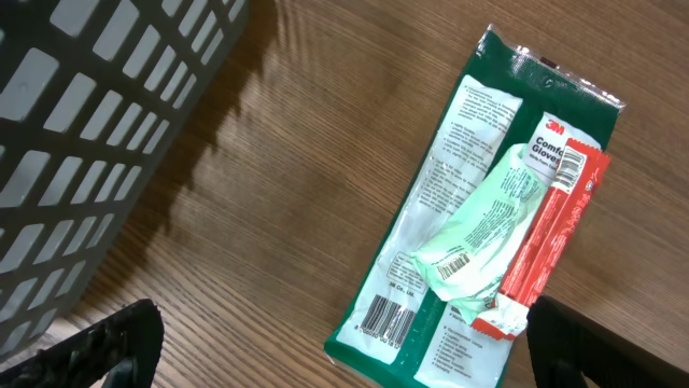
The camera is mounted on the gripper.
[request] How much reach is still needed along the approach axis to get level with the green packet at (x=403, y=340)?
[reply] 12.2 centimeters
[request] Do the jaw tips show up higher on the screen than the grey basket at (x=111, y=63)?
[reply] no
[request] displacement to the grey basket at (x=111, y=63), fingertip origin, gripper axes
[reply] left 11.4 centimeters; up 5.6 centimeters; forward 10.8 centimeters
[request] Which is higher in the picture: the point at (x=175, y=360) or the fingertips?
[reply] the fingertips
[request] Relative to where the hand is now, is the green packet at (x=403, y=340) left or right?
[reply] right
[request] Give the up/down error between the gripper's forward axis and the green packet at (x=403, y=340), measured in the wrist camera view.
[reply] down 14.7 centimeters
